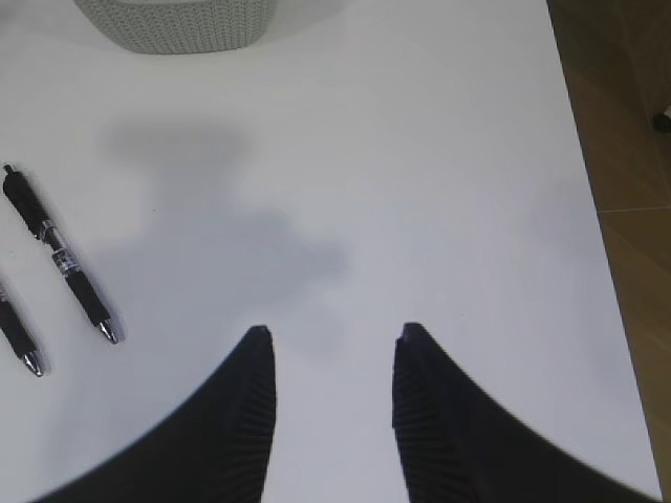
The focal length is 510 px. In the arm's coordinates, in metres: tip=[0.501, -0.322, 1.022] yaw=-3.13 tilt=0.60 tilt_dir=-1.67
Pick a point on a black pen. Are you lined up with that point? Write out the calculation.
Black pen: at (17, 189)
Going straight down, the gripper lands at: (300, 325)
Error right in the image ≈ -0.191 m
Error up in the image ≈ 0.094 m
Image right, in the arm's axes = (cos(yaw), sin(yaw)) = (cos(-3.13), sin(-3.13)) = (-1.000, -0.012)
Image up, in the arm's axes = (-sin(yaw), cos(yaw)) = (0.012, -1.000)
Move = error right * image right + error up * image up = -0.191 * (-1.000, -0.012) + 0.094 * (0.012, -1.000) = (0.192, -0.092) m
New position = tip + move = (0.501, -0.322) + (0.192, -0.092) = (0.693, -0.414) m
Length of the move = sqrt(0.192^2 + (-0.092)^2) = 0.213 m
Lined up (within 0.02 m)? 0.213 >= 0.02, so no
